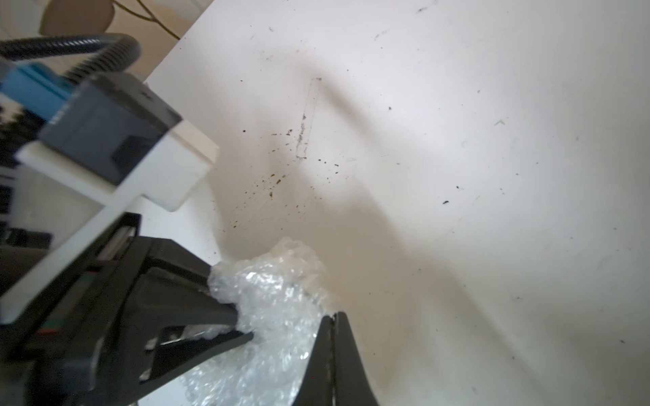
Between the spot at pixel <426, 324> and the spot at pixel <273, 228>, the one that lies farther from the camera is the spot at pixel <273, 228>.
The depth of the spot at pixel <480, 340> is 5.2 inches.
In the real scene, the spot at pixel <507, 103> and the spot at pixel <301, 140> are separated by 6.3 inches, point to point.
